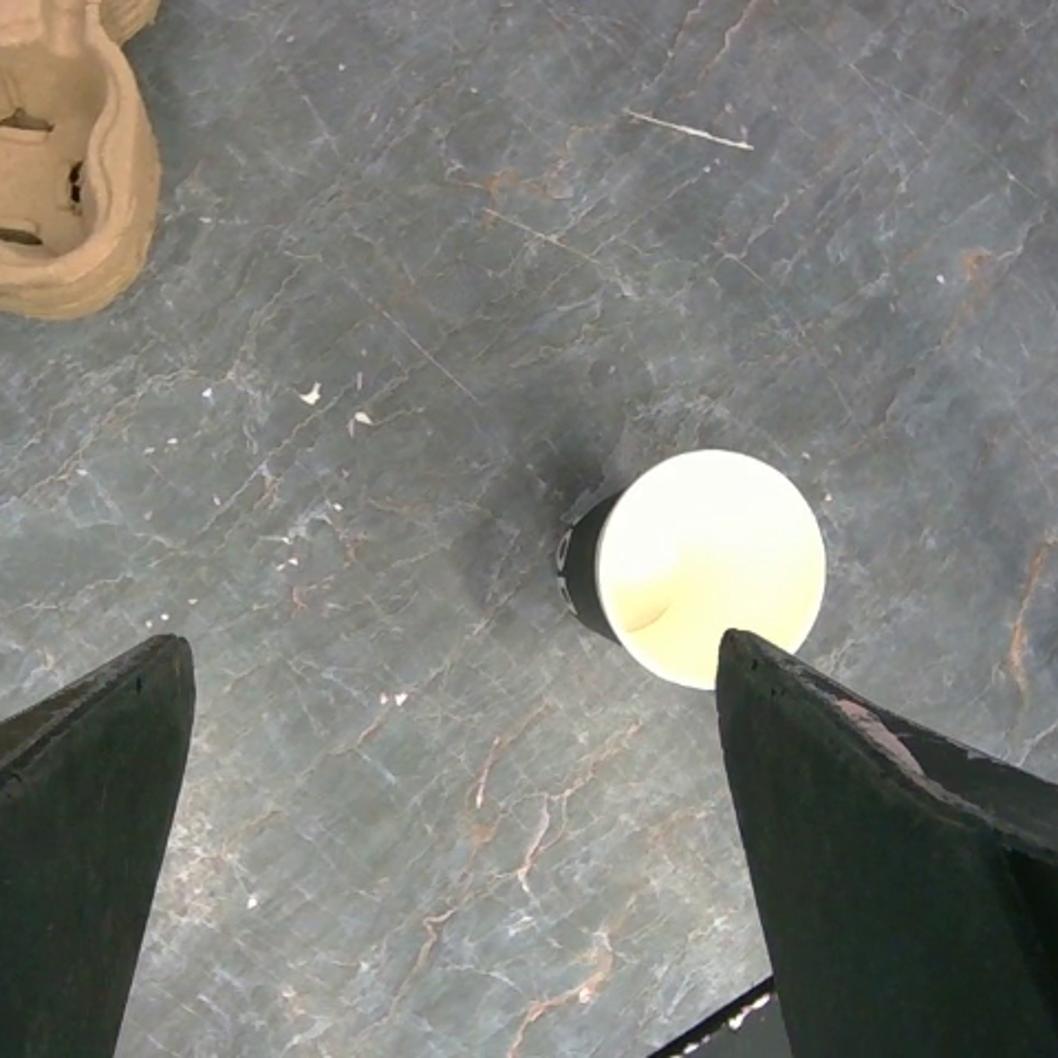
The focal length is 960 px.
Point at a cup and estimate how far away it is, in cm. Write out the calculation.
Position in the image: (691, 556)
Endpoints: (603, 636), (807, 505)
Size in the image = √((807 - 603)² + (636 - 505)²) = 242 px
Actual size ≈ 9.1 cm
Distance = focal length · actual size / size in the image = 960 · 9.1 / 242 = 36.1 cm
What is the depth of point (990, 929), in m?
0.072
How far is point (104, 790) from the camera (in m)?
0.111
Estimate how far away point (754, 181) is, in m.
0.478
